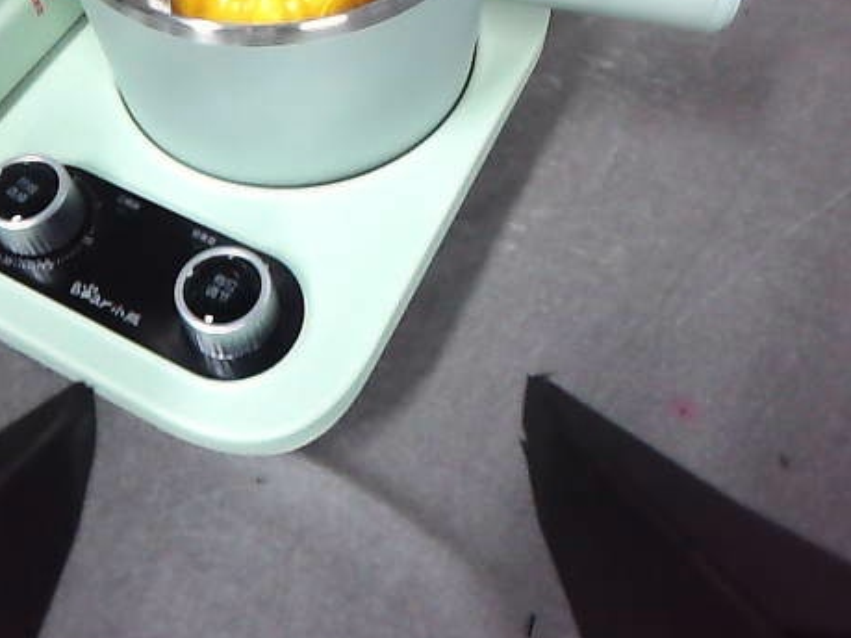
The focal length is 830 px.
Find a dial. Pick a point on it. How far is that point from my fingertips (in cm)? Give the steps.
Where the fingertips would meet: pixel (312, 407), depth ≈ 12.3 cm
Dial: pixel (34, 208), depth ≈ 29.7 cm
Ahead = object depth - fingertip depth = 29.7 - 12.3 = 17.4 cm
Right of the fingertips ≈ -9.7 cm
Down from the fingertips ≈ -2.9 cm
Distance = √(ahead² + right² + down²) = √(17.4² + (-9.7)² + (-2.9)²) = 20.1 cm
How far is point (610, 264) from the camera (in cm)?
35.4
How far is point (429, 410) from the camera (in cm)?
32.5
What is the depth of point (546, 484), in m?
0.110
